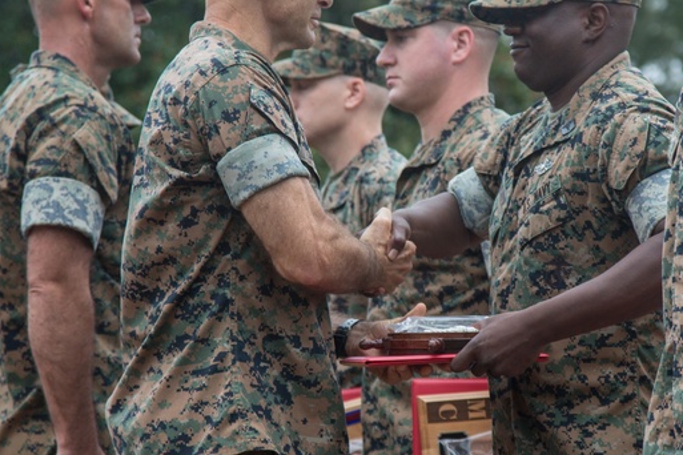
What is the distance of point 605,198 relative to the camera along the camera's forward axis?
474 centimetres

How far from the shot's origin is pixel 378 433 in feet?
20.5

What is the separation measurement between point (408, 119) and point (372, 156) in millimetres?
7625

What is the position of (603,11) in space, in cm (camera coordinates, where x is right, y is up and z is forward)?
(95, 78, 524)

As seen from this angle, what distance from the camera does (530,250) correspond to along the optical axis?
4.86 metres

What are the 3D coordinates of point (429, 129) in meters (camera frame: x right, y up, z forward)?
(0.43, 0.48, 7.06)

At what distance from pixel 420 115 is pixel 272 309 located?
293 centimetres

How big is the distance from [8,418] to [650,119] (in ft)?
8.50

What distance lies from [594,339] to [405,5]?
292 centimetres

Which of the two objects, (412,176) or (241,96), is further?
(412,176)

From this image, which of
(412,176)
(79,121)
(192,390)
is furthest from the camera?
(412,176)

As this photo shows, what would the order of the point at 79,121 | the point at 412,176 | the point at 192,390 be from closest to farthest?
1. the point at 192,390
2. the point at 79,121
3. the point at 412,176

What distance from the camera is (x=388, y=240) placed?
15.6ft

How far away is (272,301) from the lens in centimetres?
441

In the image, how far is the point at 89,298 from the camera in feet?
17.2

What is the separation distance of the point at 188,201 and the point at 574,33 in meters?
1.64

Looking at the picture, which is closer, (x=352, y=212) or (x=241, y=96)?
(x=241, y=96)

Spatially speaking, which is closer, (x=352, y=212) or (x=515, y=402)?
(x=515, y=402)

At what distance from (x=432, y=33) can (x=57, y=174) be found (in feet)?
7.96

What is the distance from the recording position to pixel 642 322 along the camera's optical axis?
4789 mm

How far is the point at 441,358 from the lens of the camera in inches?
185

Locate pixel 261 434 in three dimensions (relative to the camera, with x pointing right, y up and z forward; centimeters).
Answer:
(-23, -60, 420)

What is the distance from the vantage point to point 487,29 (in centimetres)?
720
